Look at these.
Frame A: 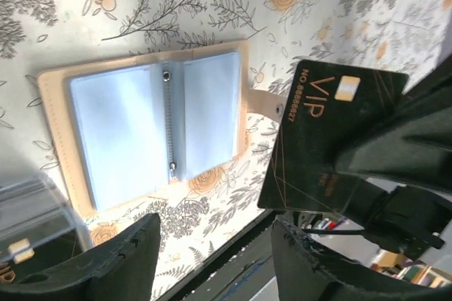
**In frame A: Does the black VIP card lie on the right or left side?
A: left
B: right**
B

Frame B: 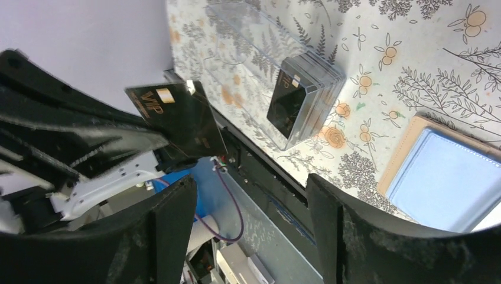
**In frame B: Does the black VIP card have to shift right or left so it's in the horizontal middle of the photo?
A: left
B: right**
B

